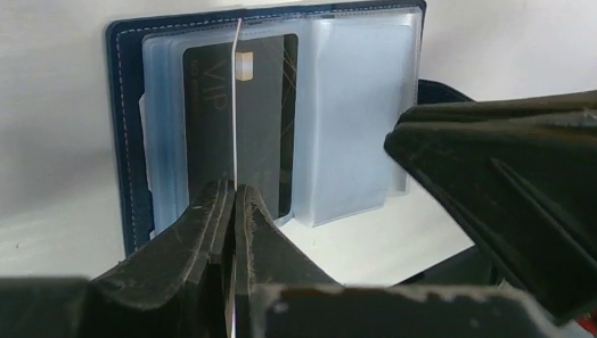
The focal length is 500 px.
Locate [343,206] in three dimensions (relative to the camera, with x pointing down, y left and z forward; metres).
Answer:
(0.019, -0.022, 0.253)

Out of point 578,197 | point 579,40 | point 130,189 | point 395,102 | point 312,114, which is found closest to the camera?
point 578,197

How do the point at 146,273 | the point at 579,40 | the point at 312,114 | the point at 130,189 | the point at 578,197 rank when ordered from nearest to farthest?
the point at 146,273 → the point at 578,197 → the point at 130,189 → the point at 312,114 → the point at 579,40

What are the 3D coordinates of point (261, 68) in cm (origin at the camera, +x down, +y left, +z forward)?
(-4.0, 1.5, 19.4)

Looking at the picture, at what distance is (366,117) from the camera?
240 mm

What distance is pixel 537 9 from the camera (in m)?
0.335

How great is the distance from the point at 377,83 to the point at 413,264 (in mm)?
161

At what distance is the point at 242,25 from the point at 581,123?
0.394 ft

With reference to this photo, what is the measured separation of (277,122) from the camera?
0.210 m

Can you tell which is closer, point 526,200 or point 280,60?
point 526,200

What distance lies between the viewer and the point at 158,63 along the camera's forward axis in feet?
0.552

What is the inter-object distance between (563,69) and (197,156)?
32.2cm

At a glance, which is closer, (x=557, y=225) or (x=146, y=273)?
(x=146, y=273)

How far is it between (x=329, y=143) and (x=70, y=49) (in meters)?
0.122

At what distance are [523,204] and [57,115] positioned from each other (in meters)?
0.159

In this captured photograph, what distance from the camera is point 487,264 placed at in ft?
1.402

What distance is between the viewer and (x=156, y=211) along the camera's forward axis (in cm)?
19.4

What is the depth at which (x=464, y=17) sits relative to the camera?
11.31 inches

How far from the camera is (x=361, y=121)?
240mm

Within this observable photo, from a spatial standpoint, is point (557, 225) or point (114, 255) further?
point (114, 255)

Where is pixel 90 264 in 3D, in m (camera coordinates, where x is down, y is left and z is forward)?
(0.038, 0.082, 0.189)

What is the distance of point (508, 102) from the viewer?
18.7cm

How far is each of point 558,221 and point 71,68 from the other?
0.168 m
